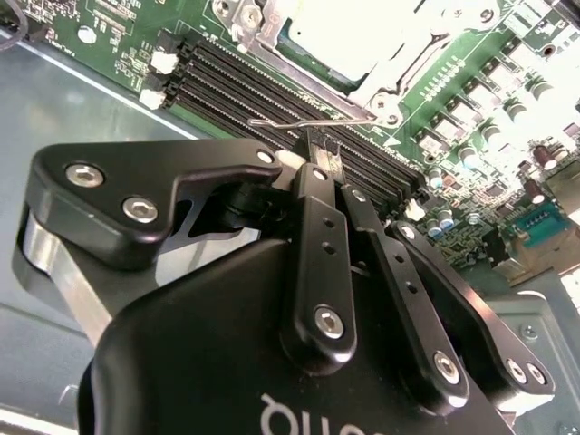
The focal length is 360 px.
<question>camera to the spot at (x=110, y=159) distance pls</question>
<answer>Somewhere near 0.081 m.</answer>
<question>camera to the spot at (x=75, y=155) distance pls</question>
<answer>Somewhere near 0.077 m.</answer>
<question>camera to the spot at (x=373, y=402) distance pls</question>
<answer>Somewhere near 0.067 m.</answer>
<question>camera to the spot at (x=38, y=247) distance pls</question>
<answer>Somewhere near 0.075 m.</answer>
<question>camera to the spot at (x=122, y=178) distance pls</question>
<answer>Somewhere near 0.079 m.</answer>
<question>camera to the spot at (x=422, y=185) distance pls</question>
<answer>Somewhere near 0.194 m.</answer>
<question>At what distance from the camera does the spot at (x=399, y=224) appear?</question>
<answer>Estimated at 0.133 m.</answer>
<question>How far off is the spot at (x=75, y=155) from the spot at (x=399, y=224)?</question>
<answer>Best guess: 0.104 m.</answer>
